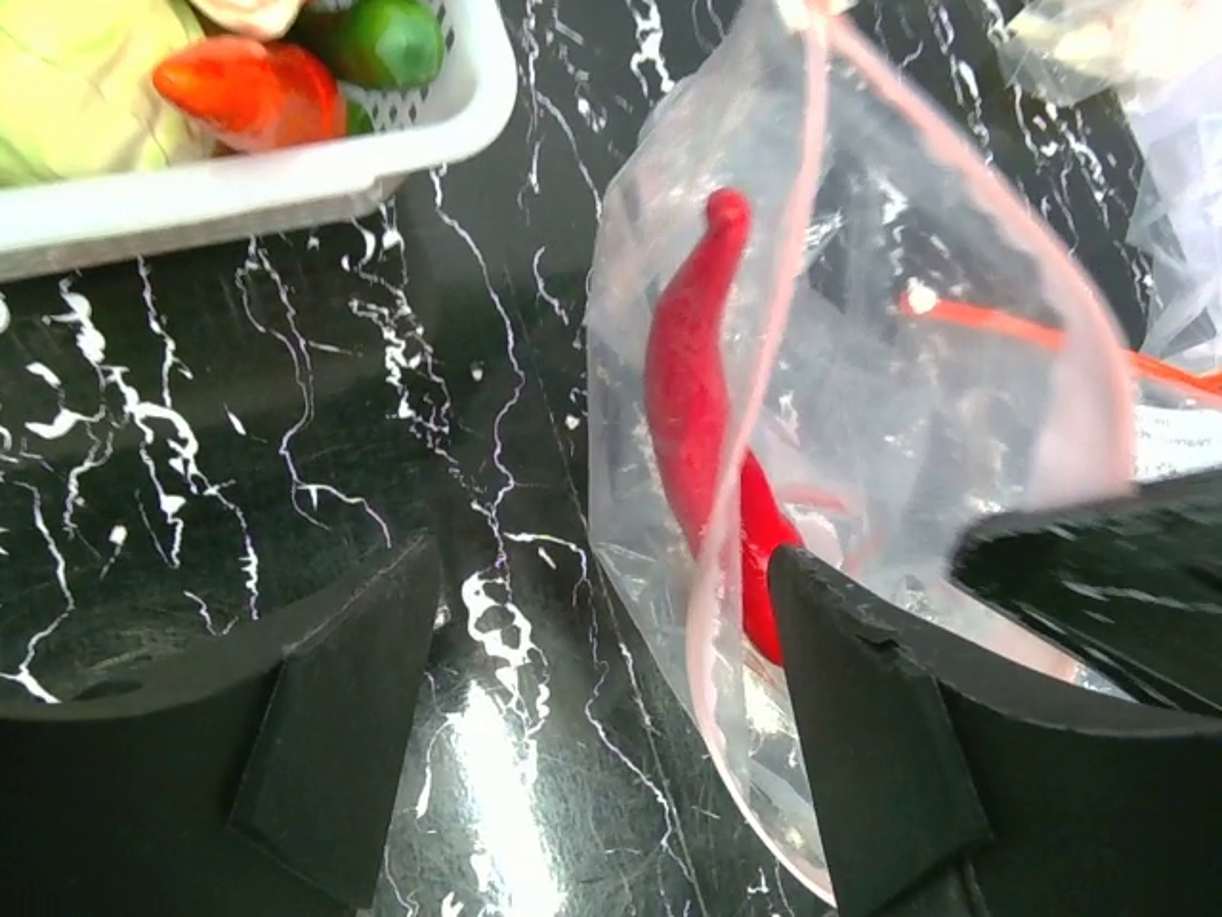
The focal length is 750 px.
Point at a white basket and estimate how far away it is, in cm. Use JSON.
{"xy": [111, 218], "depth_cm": 20.5}
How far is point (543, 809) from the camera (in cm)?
31.2
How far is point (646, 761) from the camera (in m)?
0.33
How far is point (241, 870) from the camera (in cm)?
7.3
